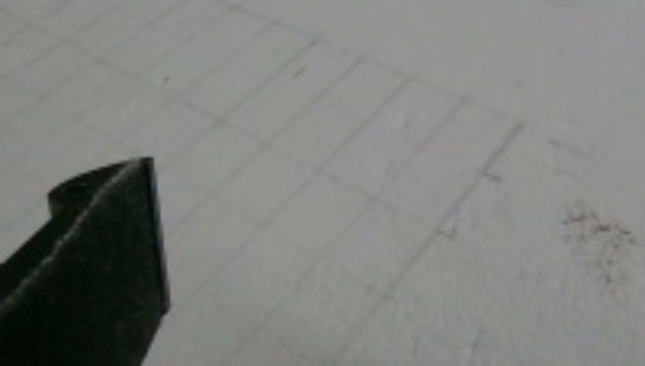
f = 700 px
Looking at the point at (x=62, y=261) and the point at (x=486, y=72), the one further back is the point at (x=486, y=72).
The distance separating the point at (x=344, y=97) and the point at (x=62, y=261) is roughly 15.2 cm.
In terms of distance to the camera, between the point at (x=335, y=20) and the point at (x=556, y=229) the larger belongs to the point at (x=335, y=20).
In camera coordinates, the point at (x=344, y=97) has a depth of 21.9 cm.
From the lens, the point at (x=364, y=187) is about 19.3 cm away.
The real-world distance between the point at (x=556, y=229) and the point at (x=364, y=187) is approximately 5.3 cm.
